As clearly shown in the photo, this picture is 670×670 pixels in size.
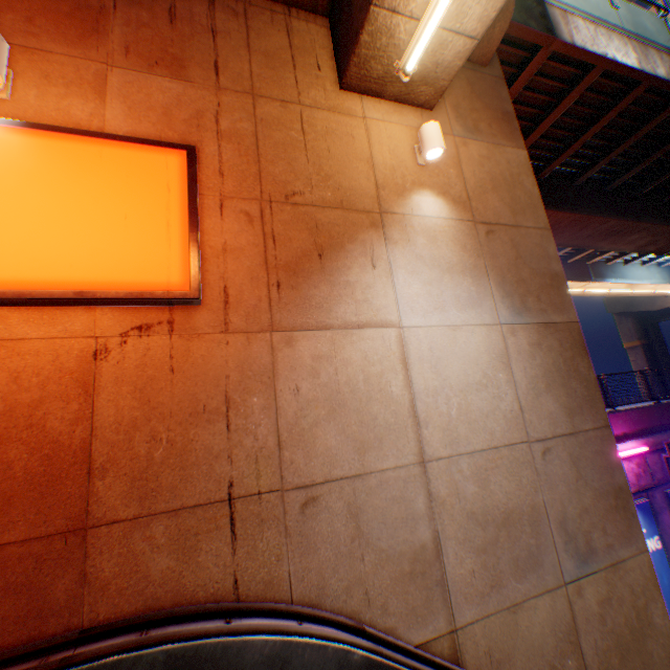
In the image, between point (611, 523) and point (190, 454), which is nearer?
point (190, 454)

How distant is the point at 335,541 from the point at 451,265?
347 centimetres

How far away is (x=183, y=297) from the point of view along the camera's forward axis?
3.00m

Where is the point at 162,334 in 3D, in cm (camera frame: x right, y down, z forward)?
(-157, 0, 305)

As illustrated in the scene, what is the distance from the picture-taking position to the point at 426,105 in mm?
4984

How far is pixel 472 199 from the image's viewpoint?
4891 mm

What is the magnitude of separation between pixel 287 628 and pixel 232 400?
1743mm

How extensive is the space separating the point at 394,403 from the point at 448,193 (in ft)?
10.3

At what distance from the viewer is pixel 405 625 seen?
10.1ft

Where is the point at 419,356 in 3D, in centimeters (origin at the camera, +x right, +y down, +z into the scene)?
(98, 25, 388)

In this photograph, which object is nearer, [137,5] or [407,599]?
[407,599]

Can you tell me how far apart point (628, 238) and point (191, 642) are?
19.0m

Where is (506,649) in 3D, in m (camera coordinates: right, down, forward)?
(1.69, 3.11, 3.31)

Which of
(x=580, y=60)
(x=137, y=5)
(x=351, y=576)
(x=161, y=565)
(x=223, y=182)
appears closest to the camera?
(x=161, y=565)

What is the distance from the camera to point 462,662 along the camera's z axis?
10.3ft

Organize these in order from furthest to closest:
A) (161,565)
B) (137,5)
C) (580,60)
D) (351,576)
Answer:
(580,60) > (137,5) > (351,576) > (161,565)

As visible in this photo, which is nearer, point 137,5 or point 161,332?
point 161,332

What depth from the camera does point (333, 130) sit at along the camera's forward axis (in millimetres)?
4367

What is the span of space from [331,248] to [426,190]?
5.96 ft

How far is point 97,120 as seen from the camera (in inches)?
133

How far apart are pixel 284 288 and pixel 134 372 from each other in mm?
1589

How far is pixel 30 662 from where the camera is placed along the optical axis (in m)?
2.09

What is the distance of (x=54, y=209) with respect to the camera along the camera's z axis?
9.35ft
